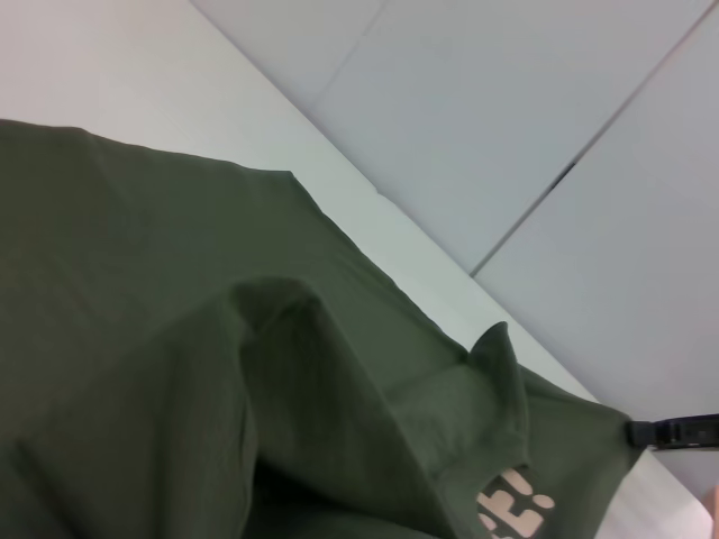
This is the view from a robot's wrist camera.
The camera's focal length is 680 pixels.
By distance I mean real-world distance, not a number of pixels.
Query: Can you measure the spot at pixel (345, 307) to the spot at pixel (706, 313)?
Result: 50.5 centimeters
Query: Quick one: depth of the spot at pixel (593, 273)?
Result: It's 88.2 centimeters away.
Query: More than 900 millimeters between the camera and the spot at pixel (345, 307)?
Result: no
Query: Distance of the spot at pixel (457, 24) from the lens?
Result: It's about 97.6 centimeters away.
